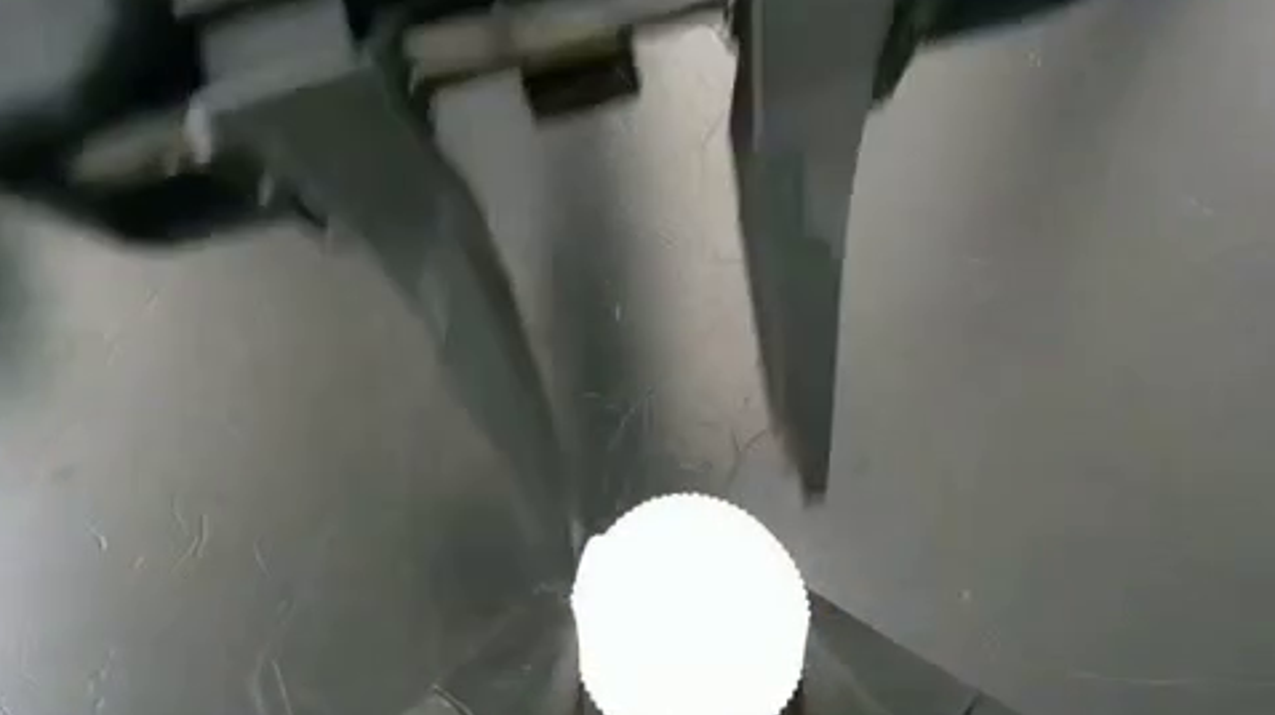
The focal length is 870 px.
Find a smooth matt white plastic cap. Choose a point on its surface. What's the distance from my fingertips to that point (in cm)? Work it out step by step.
Where the fingertips would meet: pixel (682, 620), depth: about 11.0 cm
Smooth matt white plastic cap: pixel (692, 622), depth: about 9.4 cm
Ahead = object depth - fingertip depth = 9.4 - 11.0 = -1.6 cm
Right of the fingertips: about 0.0 cm
Down from the fingertips: about -0.2 cm
Total distance = sqrt(ahead^2 + right^2 + down^2) = sqrt((-1.6)^2 + 0.0^2 + (-0.2)^2) = 1.6 cm
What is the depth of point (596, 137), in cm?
29.8
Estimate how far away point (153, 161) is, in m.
0.137
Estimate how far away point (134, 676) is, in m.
0.244
